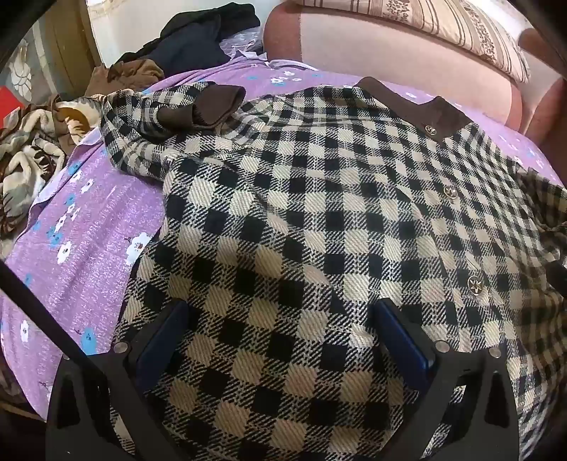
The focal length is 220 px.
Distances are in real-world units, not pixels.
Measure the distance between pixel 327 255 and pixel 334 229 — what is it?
0.018 metres

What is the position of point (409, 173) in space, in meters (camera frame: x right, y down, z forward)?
(0.115, -0.058, 0.168)

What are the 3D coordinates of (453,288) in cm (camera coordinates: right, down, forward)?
(11.1, 3.3, 10.7)

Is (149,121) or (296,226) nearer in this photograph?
(296,226)

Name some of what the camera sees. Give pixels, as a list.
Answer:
- purple sheet (77, 248)

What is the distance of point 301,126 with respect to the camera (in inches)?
7.88

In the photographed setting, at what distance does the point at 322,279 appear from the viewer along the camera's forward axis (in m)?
0.117

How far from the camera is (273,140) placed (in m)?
0.187

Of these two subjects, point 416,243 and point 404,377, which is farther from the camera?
point 416,243

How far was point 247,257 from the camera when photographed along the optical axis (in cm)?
11.8

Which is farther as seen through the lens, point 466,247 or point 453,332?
point 466,247

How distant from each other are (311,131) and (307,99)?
0.093 m

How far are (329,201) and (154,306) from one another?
13.1cm

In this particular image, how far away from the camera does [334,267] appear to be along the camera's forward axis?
122mm

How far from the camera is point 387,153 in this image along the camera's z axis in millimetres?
179

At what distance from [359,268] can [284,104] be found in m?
0.211

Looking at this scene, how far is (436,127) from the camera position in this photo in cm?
20.3

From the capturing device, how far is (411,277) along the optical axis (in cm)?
11.1
